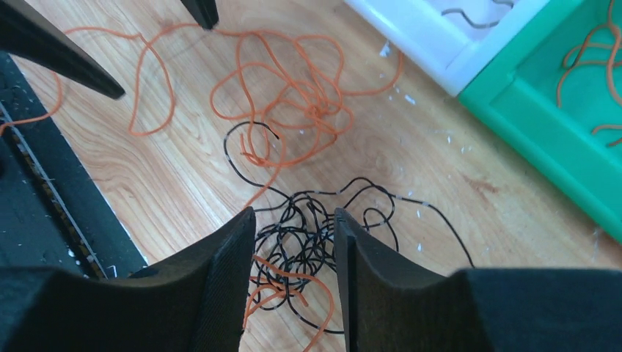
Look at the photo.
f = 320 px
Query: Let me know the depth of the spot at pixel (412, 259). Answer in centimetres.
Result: approx. 19.8 cm
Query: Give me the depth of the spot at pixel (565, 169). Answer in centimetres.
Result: approx. 16.6 cm
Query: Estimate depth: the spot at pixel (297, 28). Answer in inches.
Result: approx. 9.4 in
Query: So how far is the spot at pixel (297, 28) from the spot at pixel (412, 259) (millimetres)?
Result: approx. 185 mm
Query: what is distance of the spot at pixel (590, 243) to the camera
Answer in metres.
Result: approx. 0.190 m
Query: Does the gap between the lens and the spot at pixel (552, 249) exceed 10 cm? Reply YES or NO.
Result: YES
